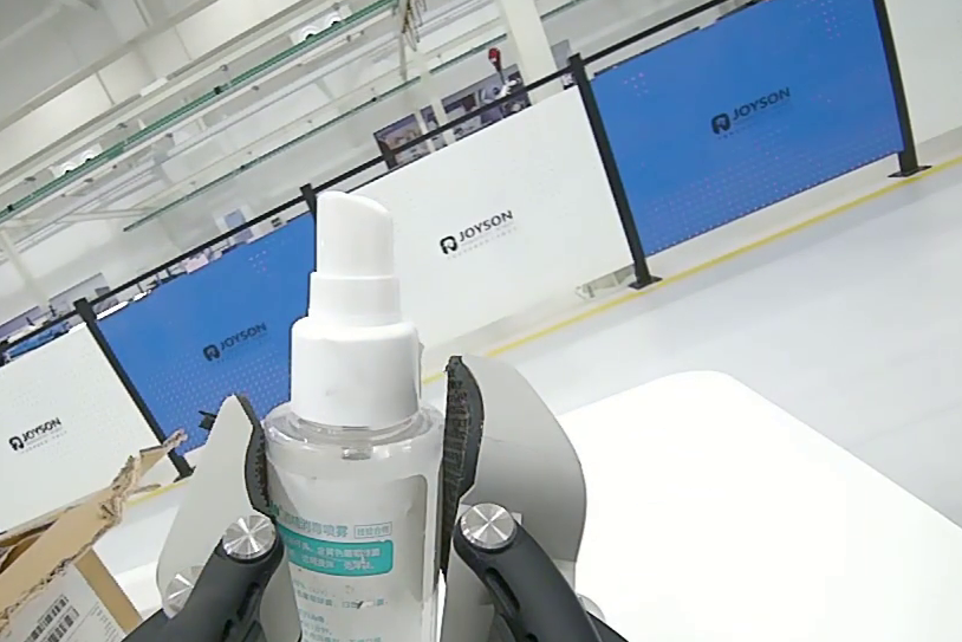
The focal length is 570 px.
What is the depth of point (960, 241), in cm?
201.5
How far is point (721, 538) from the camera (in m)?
0.336
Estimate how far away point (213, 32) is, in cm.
475.4
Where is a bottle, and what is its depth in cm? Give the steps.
Position in the image: (351, 451)
Opposite edges: (270, 474), (438, 480)
Apparent size = √((438 − 270)² + (480 − 474)²) = 168 px
Actual size ≈ 3.2 cm
Depth = focal length × actual size / apparent size = 570 × 3.2 / 168 = 10.9 cm
